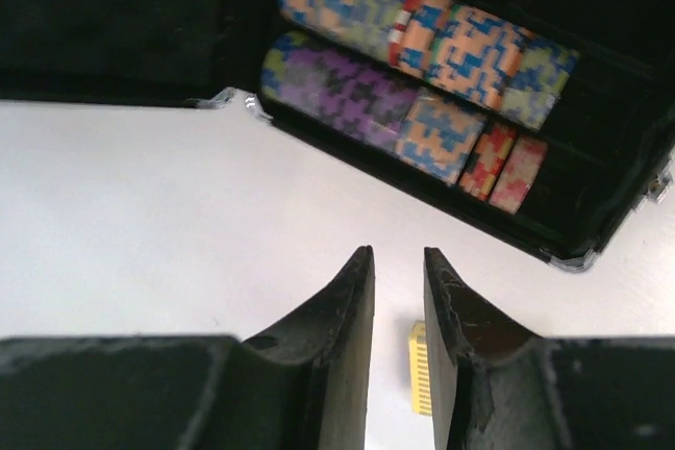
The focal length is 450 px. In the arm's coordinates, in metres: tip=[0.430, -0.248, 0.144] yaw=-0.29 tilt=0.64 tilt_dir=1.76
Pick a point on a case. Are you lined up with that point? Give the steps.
Case: at (114, 27)
Going straight down, the gripper lands at: (454, 187)
Gap right in the image: about -0.151 m
Gap up in the image: about 0.077 m
Image right, in the arm's axes = (cos(yaw), sin(yaw)) = (cos(-0.29), sin(-0.29)) = (0.958, -0.286)
Image up, in the arm's axes = (-sin(yaw), cos(yaw)) = (0.286, 0.958)
Move = gap right * image right + gap up * image up = -0.151 * (0.958, -0.286) + 0.077 * (0.286, 0.958) = (-0.123, 0.117) m
Target = tip + move = (0.430, -0.248) + (-0.123, 0.117) = (0.307, -0.131) m
Distance to move = sqrt((-0.123)^2 + 0.117^2) = 0.170 m
Lined up (within 0.02 m)? 0.170 >= 0.02, so no
